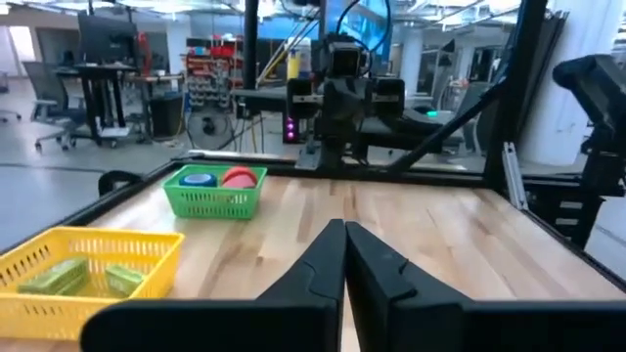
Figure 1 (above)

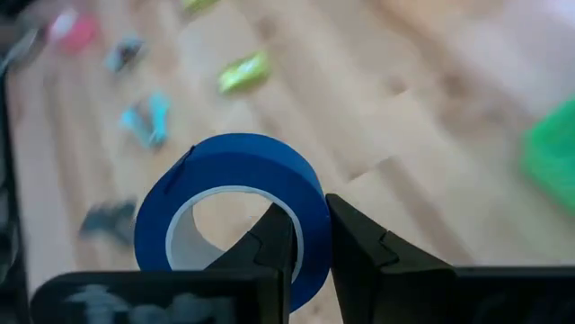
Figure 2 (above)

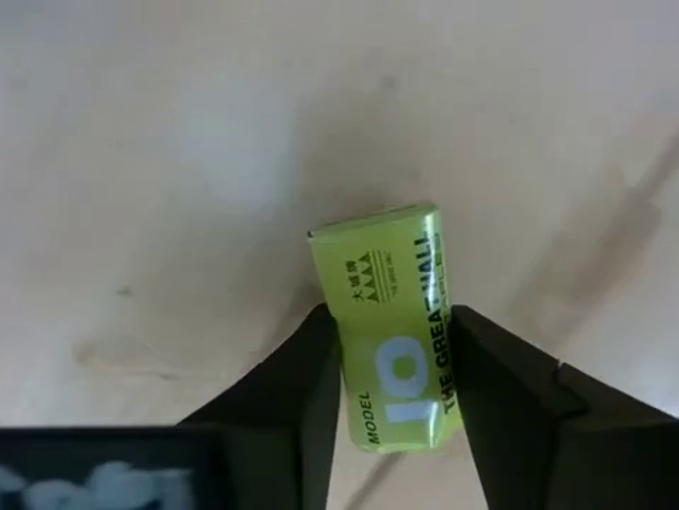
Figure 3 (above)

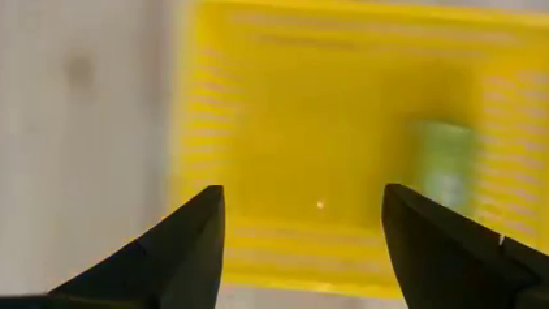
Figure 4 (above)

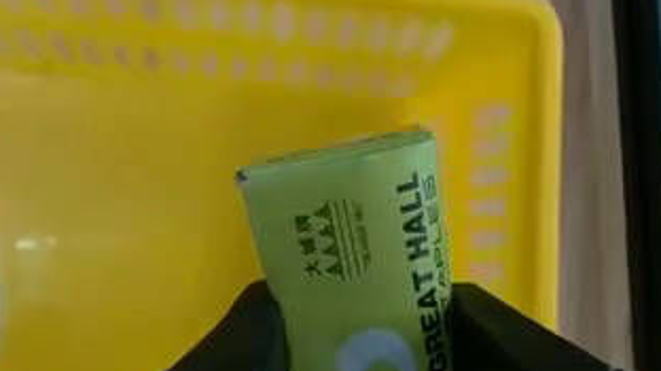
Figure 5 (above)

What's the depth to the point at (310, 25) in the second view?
about 315 millimeters
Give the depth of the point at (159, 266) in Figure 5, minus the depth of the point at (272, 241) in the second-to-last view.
-44 millimeters
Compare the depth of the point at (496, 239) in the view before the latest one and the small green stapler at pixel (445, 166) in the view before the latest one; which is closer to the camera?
the point at (496, 239) in the view before the latest one
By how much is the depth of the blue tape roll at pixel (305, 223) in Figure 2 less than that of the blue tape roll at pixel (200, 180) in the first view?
432 millimeters
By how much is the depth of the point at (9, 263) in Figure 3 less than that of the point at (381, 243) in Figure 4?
105 millimeters
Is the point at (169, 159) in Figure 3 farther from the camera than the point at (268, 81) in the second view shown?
no
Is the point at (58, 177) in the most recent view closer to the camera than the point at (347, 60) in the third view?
no
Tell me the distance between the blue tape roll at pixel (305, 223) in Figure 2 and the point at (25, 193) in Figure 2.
about 443 millimeters
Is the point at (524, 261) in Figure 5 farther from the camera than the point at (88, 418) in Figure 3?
yes
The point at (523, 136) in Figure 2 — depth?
about 225 millimeters
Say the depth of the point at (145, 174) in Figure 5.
about 179 millimeters
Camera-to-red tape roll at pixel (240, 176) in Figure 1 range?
about 563 millimeters
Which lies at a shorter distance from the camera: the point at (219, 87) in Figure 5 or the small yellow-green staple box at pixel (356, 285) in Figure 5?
the small yellow-green staple box at pixel (356, 285) in Figure 5
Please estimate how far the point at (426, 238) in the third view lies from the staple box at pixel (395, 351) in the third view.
about 25 millimeters
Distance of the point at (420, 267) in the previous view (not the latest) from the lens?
about 88 millimeters
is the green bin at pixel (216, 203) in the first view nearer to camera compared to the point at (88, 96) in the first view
yes
